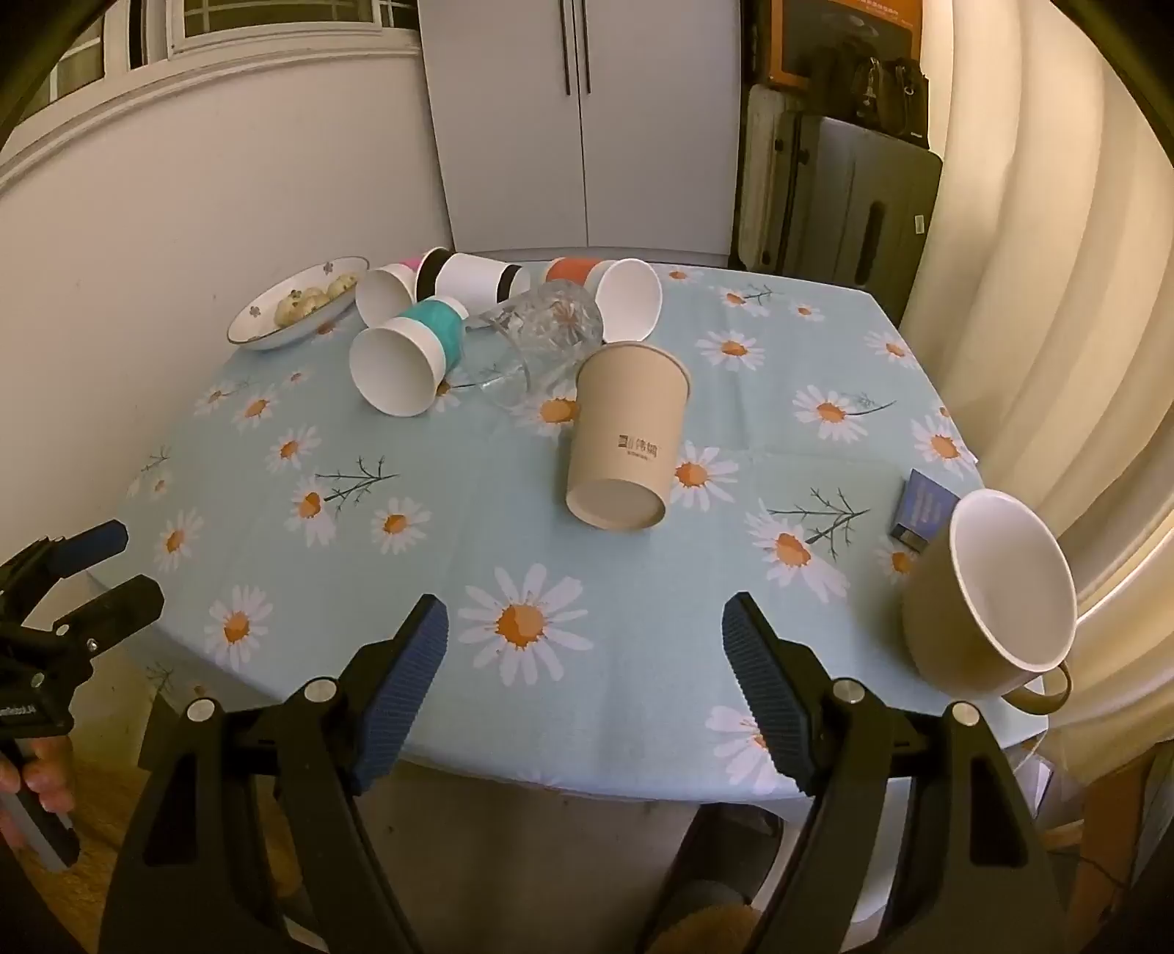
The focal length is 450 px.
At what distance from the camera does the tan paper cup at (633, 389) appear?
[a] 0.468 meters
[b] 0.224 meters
b
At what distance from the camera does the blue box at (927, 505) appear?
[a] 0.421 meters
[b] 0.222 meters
b
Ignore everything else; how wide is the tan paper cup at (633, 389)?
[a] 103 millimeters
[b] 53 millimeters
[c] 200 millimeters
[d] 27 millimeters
b
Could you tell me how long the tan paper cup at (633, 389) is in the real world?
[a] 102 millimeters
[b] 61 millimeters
a
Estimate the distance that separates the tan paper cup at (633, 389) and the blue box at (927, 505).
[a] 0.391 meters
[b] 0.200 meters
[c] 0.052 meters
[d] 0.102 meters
b
